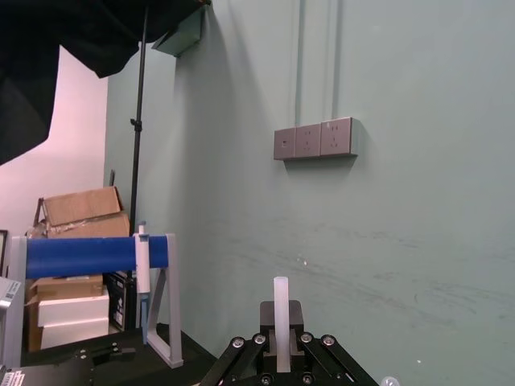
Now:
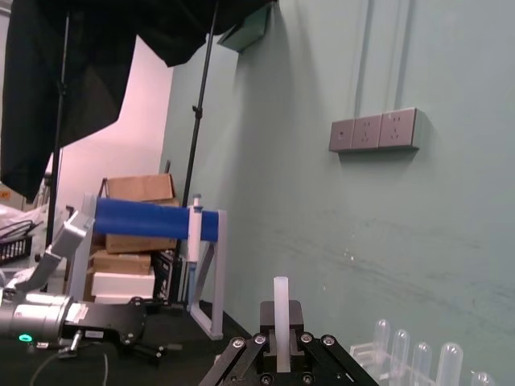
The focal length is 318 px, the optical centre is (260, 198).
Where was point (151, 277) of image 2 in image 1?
[105, 297]
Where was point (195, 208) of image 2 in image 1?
[141, 237]
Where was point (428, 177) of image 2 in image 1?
[368, 182]
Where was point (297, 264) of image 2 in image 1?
[253, 272]
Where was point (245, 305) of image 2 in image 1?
[206, 317]
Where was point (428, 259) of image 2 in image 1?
[374, 260]
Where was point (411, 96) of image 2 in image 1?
[346, 105]
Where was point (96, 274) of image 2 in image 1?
[41, 303]
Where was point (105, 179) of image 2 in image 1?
[41, 199]
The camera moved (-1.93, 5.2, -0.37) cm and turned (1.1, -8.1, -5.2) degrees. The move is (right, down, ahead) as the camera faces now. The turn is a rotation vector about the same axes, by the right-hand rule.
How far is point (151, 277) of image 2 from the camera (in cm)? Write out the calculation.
Match in image 1: (105, 297)
Lens distortion: small
Corrected for the turn = (105, 297) rotated by (-1.1, 8.1, 5.2) degrees = (149, 286)
Shift in y = 286 - 277 = 9 px, too small to triangulate
Depth by eye ≈ 173.8 cm
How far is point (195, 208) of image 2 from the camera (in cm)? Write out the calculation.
Match in image 1: (141, 237)
Lens distortion: small
Corrected for the turn = (141, 237) rotated by (-1.1, 8.1, 5.2) degrees = (187, 233)
Shift in y = 233 - 208 = 25 px
Pixels from centre = 233 - 198 = 35 px
Depth = (focal length × move down - pixels from centre × move ahead) / shift = (318 × 5.2 - 35 × (-0.37)) / 25 = (1653.6 - (-12.95)) / 25 = 1666.55 / 25 = 66.7 cm
